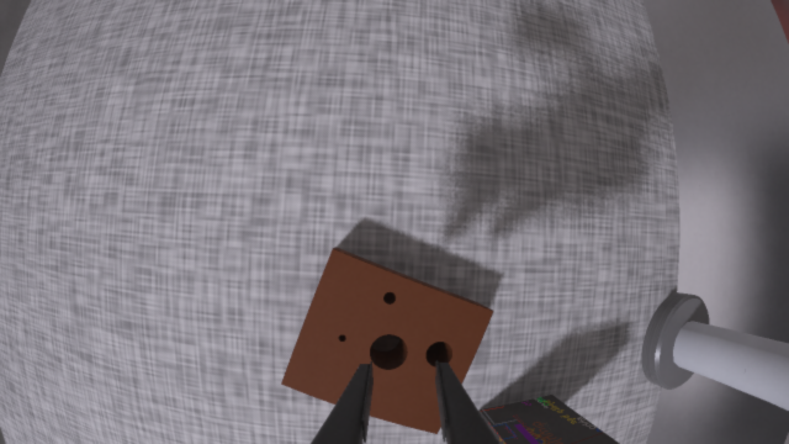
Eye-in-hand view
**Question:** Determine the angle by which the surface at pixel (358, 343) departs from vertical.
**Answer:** ~90 deg

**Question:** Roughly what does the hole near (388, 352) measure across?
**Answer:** ~0.8 inches

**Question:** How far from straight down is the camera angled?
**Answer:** ~7 deg

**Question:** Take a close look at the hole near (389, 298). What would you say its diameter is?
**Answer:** ~0.3 inches

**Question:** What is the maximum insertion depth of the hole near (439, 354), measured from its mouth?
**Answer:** ~1.2 inches

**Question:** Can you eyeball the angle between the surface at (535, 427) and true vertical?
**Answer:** ~0 deg

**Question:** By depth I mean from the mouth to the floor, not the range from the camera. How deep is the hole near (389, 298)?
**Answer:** ~0.4 inches

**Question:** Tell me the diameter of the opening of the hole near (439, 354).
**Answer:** ~0.6 inches

